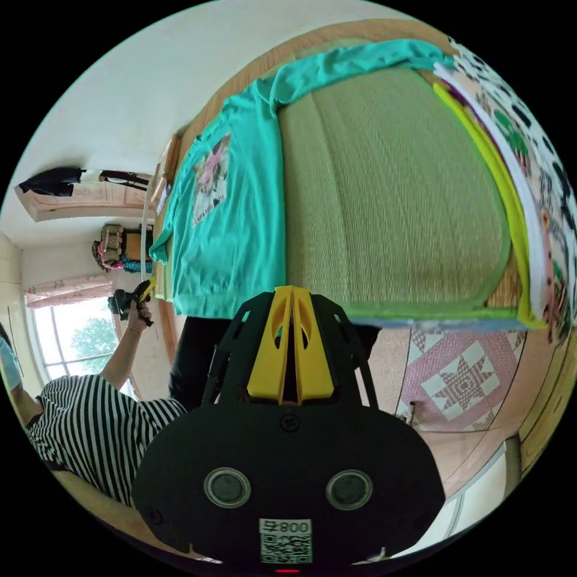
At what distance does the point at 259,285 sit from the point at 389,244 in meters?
0.213

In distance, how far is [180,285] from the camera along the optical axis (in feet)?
1.838

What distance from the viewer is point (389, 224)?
0.571 ft

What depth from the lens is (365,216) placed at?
19.0cm

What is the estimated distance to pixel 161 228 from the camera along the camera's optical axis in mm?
818

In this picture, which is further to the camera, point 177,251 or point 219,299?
point 177,251

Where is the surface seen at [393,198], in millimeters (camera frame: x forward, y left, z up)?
(165, -129, 118)

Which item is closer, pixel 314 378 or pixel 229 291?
pixel 314 378

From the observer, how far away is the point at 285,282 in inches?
10.79

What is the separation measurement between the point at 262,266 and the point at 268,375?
24.3 centimetres

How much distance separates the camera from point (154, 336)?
112.83 inches

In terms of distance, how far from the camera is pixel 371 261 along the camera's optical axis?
19.3cm

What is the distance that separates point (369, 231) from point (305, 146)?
0.197 m

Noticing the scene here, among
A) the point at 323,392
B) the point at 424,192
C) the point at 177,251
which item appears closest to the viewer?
the point at 323,392

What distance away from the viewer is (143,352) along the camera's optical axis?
2624 mm

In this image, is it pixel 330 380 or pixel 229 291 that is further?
pixel 229 291

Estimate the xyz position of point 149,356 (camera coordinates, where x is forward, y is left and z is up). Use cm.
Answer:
(274.4, 301.5, -133.3)

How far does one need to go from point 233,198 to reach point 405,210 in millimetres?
353

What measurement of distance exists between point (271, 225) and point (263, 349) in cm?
25.1

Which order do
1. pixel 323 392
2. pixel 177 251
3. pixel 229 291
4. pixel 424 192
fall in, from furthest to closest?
1. pixel 177 251
2. pixel 229 291
3. pixel 424 192
4. pixel 323 392

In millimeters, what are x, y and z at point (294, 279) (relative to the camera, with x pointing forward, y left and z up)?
(267, -7, 24)

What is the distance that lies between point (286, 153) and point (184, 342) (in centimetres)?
60.3

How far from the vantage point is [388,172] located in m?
0.162
